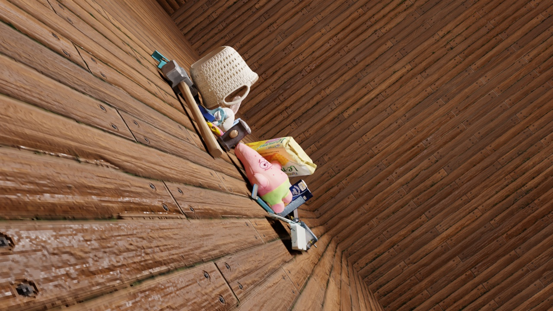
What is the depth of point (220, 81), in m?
1.140
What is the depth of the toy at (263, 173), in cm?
117.0
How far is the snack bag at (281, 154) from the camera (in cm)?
130.7
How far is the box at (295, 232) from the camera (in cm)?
110.6
